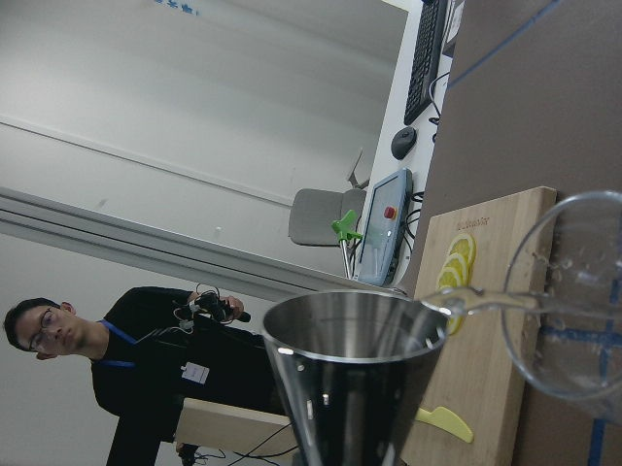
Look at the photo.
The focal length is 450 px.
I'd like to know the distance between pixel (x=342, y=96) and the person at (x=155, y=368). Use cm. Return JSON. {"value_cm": 212}
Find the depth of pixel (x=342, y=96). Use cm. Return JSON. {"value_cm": 282}
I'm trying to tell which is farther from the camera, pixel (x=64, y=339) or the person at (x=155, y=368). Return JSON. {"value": "pixel (x=64, y=339)"}
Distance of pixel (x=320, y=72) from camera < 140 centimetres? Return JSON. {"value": false}
